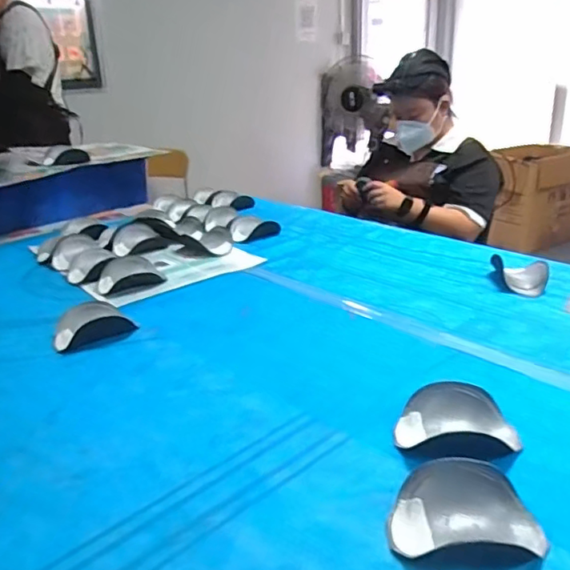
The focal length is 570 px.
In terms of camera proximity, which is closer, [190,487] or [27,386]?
[190,487]

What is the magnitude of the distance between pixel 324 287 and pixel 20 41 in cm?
210.0

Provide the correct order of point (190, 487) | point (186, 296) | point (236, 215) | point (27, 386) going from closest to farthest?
1. point (190, 487)
2. point (27, 386)
3. point (186, 296)
4. point (236, 215)

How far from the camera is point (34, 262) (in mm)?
1474

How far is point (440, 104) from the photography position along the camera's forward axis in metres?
1.805

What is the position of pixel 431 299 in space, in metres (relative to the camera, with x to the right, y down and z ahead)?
(0.280, 0.027, 1.091)

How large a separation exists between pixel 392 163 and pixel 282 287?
0.910m

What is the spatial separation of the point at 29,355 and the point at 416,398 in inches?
26.14

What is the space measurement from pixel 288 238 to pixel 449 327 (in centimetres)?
60.8

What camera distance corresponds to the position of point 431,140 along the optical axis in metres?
1.843

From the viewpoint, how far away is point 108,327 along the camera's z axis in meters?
0.989

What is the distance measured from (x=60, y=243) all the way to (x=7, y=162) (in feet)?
1.524

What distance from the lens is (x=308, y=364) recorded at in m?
0.891

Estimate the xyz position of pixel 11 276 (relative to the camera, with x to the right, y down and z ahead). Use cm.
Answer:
(-67.3, -2.1, 139.9)

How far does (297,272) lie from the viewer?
50.00 inches

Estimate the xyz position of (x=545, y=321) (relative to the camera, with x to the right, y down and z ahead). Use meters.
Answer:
(0.450, 0.063, 0.982)

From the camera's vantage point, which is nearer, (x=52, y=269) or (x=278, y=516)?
(x=278, y=516)

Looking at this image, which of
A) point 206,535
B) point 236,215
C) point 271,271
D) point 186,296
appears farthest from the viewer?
point 236,215

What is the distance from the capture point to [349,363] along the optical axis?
0.880 m

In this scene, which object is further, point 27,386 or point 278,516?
point 27,386

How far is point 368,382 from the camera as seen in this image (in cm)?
82.3

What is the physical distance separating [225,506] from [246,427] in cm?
14.2

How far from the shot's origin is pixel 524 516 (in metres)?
0.557
